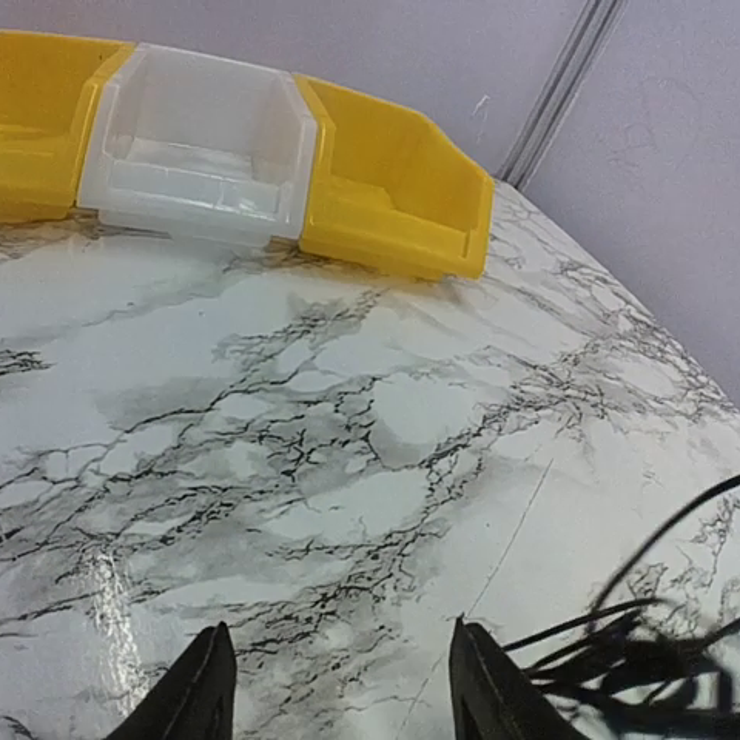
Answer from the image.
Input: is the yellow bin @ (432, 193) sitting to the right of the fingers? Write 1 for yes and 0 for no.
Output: 1
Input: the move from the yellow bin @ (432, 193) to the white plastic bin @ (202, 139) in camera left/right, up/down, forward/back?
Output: left by 17.7 cm, up by 5.6 cm, forward by 1.7 cm
